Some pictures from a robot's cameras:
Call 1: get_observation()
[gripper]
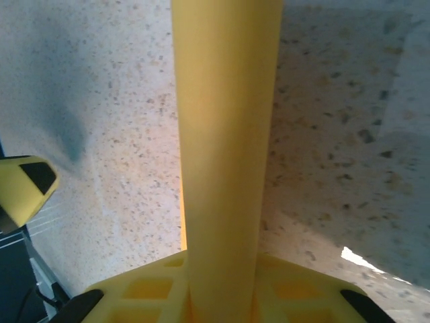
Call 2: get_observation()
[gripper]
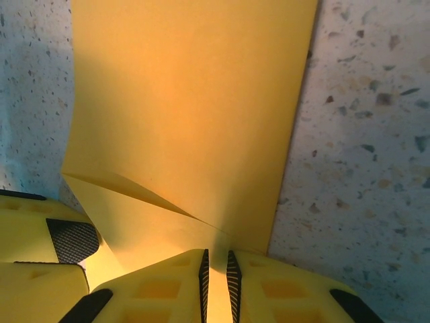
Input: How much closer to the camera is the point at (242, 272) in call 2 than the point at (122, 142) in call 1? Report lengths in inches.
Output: 4.4in.
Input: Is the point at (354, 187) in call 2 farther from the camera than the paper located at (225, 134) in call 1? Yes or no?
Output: Yes.
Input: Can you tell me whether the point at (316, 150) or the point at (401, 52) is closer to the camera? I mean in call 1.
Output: The point at (401, 52).
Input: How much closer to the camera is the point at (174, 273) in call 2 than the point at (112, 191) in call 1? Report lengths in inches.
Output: 5.7in.
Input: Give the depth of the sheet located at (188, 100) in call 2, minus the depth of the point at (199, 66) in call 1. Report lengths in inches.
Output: 1.9in.
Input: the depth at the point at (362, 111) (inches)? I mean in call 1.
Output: 3.1in.
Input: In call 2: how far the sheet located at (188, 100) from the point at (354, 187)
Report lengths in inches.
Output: 2.2in.
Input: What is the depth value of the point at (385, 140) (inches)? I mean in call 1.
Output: 3.0in.
